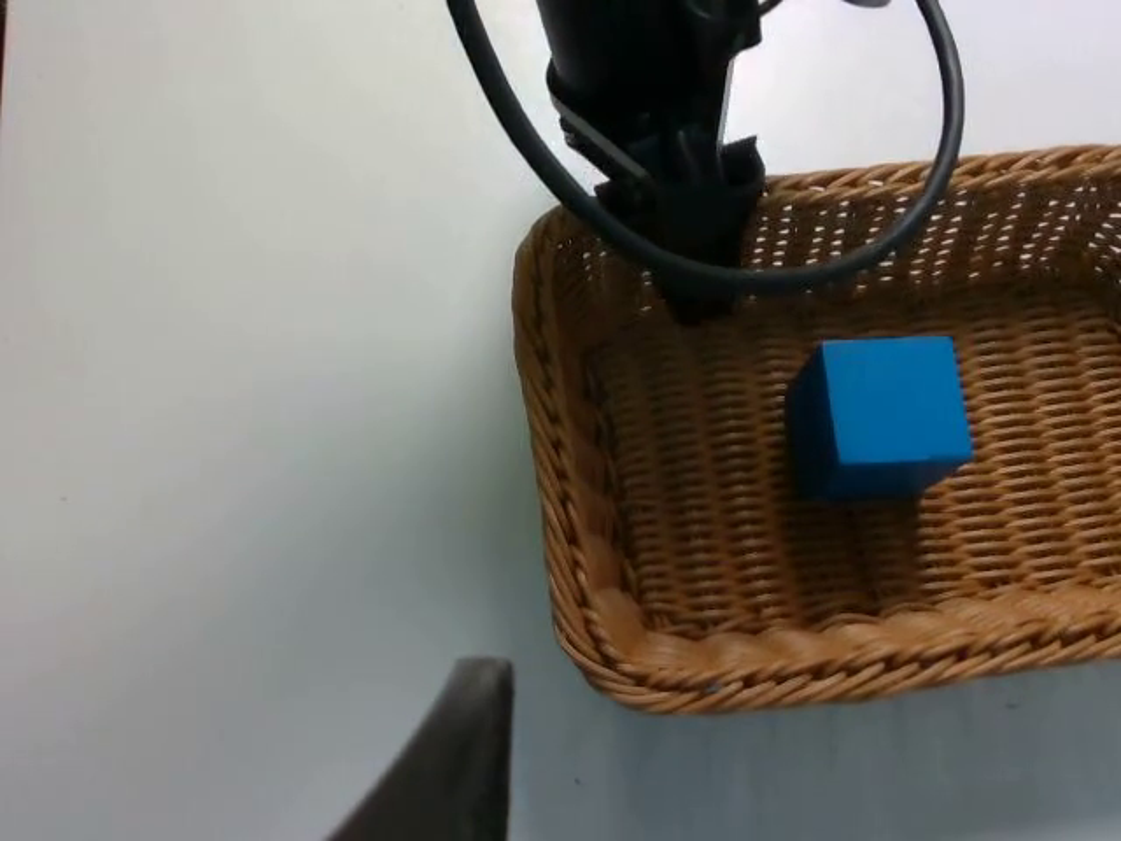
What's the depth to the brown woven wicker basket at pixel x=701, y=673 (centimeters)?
about 35.4 centimeters
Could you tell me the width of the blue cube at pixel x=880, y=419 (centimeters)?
about 6.8 centimeters
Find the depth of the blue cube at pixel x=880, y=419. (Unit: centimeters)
about 39.3 centimeters
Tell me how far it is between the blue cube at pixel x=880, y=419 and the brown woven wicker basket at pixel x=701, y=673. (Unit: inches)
about 4.6 inches
